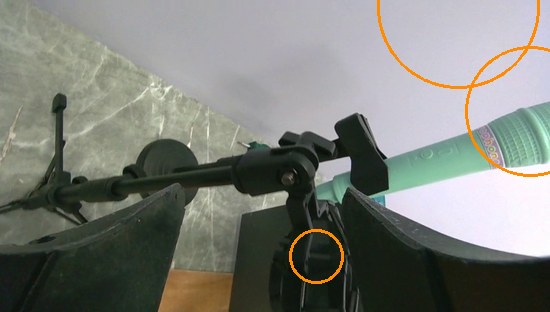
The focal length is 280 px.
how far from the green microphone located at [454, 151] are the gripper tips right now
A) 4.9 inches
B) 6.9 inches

B

